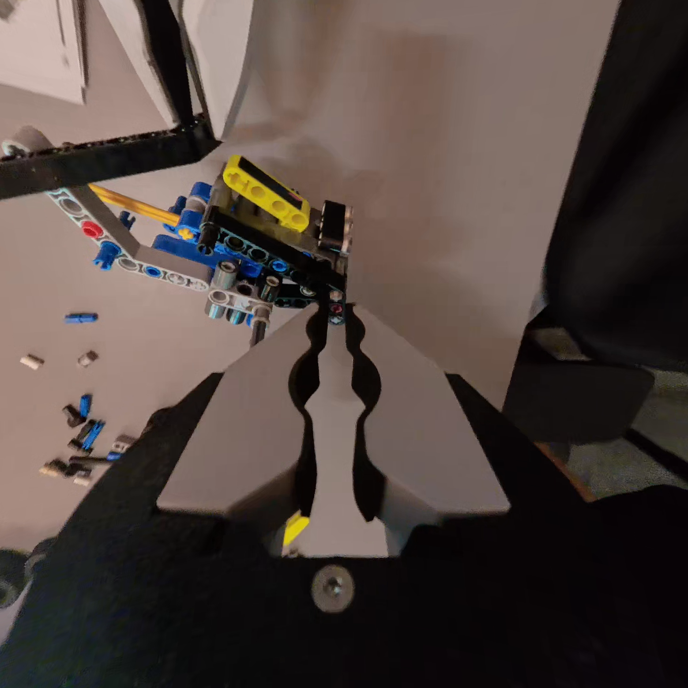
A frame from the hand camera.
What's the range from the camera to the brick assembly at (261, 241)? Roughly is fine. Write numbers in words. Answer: Eleven centimetres.
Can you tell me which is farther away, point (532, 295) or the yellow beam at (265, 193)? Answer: Point (532, 295).
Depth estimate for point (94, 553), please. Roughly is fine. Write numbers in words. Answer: Six centimetres.
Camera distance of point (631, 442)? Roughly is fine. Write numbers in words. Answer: Eighty-six centimetres.
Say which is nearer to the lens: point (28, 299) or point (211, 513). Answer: Point (211, 513).
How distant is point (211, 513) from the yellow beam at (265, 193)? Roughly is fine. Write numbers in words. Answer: Ten centimetres.
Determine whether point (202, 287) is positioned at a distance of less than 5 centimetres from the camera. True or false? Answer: False.
